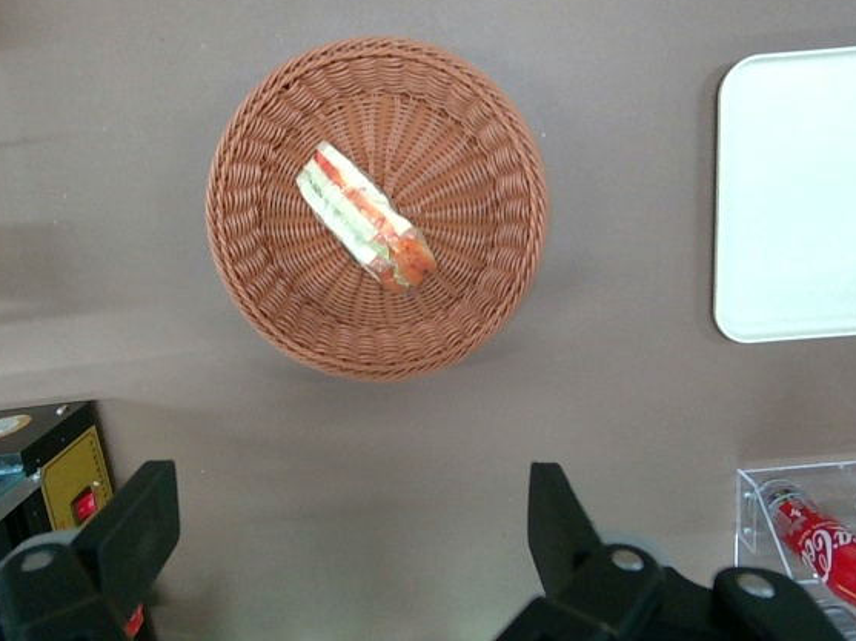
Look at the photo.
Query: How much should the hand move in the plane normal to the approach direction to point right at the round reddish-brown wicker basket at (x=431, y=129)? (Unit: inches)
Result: 1.6 right, 4.9 up
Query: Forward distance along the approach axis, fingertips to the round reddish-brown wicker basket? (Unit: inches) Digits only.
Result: 15.7
